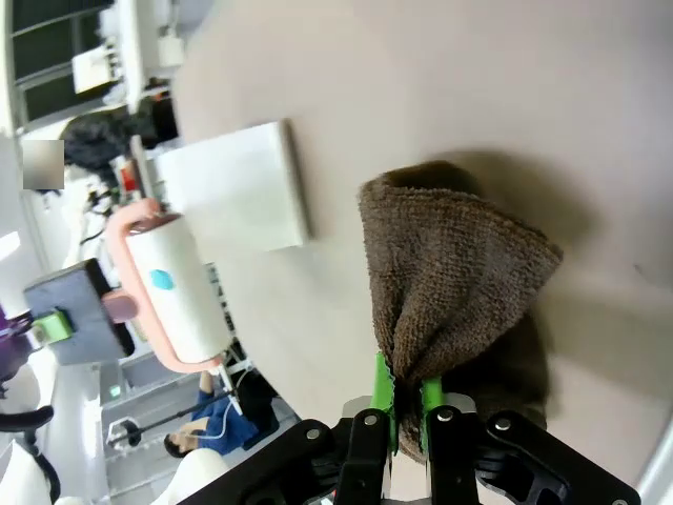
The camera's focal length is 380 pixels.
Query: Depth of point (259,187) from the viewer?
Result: Its depth is about 289 millimetres.
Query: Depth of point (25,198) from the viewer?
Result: Its depth is about 3413 millimetres.
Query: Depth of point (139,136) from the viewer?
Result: Its depth is about 1705 millimetres.
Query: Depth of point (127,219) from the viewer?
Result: Its depth is about 224 millimetres.
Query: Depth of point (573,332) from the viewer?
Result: Its depth is about 135 millimetres.
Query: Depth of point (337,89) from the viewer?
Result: Its depth is about 220 millimetres.
